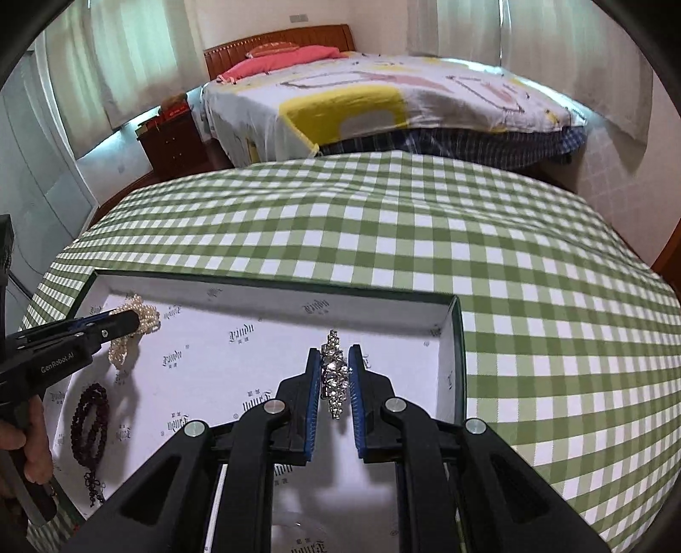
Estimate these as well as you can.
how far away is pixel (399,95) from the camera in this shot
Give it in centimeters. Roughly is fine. From the lens, pixel (399,95) is about 34cm away.
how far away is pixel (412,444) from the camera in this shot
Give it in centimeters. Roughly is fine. From the lens, pixel (412,444) is about 6cm away.
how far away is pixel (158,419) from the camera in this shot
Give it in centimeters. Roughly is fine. From the lens, pixel (158,419) is about 13cm away.
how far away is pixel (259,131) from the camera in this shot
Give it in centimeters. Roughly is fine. From the lens, pixel (259,131) is about 40cm away.
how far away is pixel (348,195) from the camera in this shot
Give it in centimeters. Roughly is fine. From the lens, pixel (348,195) is about 23cm away.
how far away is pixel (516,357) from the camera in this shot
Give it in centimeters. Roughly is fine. From the lens, pixel (516,357) is about 13cm away.
